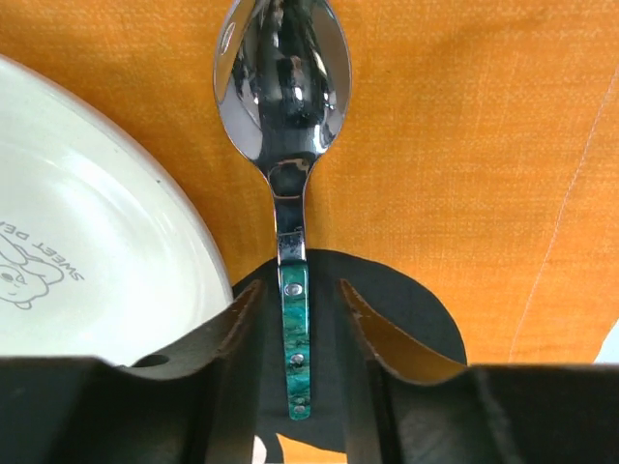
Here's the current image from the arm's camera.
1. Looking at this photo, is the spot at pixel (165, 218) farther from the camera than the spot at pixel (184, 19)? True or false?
True
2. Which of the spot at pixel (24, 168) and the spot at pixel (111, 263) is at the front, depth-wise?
Pretty sure it's the spot at pixel (24, 168).
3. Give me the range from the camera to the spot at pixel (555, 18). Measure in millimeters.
Its depth is about 112 mm.
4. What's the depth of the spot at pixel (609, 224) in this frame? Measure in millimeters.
Roughly 151 mm from the viewpoint.
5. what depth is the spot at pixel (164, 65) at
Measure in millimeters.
Roughly 118 mm from the viewpoint.
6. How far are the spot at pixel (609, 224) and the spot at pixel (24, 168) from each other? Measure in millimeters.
Around 224 mm.
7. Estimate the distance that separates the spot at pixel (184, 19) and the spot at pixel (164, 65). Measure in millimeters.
The distance is about 15 mm.
